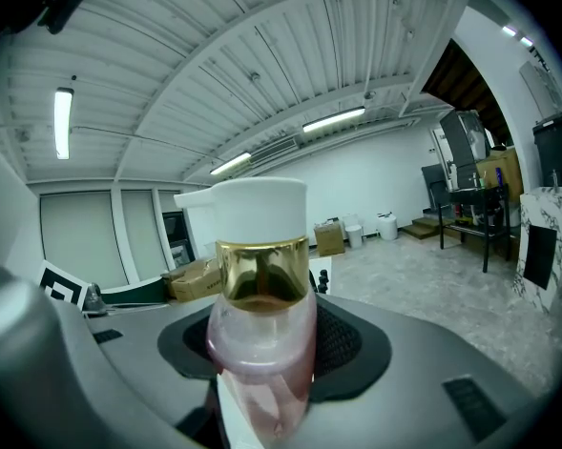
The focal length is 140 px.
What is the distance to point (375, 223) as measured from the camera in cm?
323.4

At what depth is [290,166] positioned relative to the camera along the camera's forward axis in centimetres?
383.5

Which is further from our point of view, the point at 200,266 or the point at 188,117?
the point at 200,266

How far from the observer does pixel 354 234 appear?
297.8cm

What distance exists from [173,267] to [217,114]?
328.5cm

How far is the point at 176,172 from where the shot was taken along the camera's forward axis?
303.9 centimetres

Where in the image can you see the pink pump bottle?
(260, 314)

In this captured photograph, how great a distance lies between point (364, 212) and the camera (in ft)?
10.84

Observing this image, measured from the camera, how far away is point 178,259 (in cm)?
324.0

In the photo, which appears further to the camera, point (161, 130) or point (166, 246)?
point (166, 246)

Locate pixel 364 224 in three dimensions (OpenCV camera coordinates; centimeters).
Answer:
(206.9, -0.7, 334.0)

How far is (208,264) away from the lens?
2257mm

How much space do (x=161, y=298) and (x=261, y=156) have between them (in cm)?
372.8

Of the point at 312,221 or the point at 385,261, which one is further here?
the point at 312,221

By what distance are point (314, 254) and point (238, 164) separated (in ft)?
10.41

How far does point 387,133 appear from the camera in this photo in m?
2.81

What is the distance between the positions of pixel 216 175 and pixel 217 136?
1907 millimetres

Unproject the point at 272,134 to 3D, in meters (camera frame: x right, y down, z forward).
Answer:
(-0.176, -1.979, 2.895)
